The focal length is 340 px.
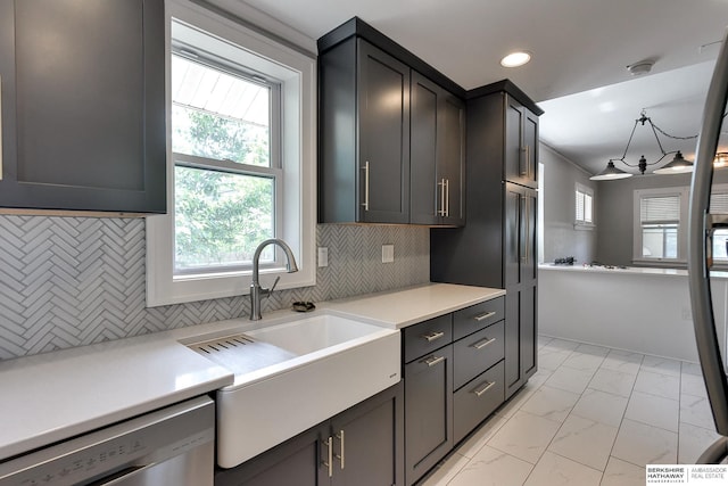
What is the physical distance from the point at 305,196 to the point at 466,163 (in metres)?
1.35

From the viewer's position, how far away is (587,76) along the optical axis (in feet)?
7.48

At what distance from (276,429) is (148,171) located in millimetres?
872

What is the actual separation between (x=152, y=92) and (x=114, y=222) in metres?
0.52

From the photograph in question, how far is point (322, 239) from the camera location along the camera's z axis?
6.57 feet

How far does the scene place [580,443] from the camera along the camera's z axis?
2.07 m

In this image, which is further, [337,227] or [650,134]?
[650,134]

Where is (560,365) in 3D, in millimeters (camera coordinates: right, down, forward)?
(1896, 1187, 3297)

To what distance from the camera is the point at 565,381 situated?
2.93 meters

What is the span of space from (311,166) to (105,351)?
1.23m

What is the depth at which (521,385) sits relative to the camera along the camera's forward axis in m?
2.67

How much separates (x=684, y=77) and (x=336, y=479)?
3.90 metres

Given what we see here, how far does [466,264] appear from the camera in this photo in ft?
8.63

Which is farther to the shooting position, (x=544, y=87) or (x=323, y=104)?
(x=544, y=87)

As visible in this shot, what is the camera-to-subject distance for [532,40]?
1865mm

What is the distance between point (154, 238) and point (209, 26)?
3.09ft

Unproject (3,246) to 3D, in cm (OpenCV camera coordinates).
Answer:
(-112, 1, 106)

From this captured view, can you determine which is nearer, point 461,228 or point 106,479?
point 106,479

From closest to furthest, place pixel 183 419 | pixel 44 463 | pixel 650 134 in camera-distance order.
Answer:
pixel 44 463 < pixel 183 419 < pixel 650 134

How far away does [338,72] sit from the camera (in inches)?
72.1

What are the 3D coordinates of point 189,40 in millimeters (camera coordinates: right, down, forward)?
(-777, -902, 1520)

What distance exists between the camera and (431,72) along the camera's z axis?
219 cm

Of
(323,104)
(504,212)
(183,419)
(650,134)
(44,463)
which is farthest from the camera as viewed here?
(650,134)
